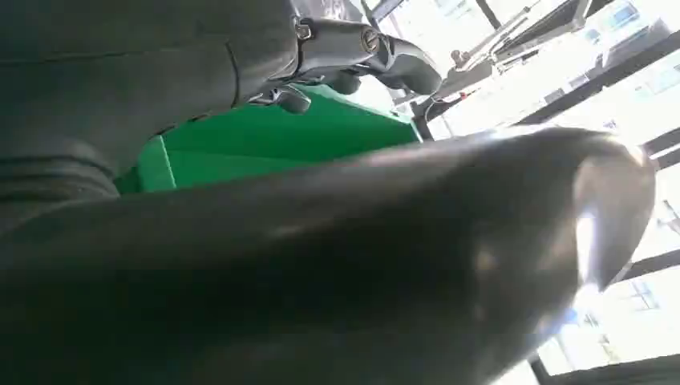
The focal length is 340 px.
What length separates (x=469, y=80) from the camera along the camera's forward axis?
1.80 metres

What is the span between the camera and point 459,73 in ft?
5.92

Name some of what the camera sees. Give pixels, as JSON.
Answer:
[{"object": "green box", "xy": [273, 136]}]

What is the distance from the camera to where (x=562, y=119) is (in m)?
2.19
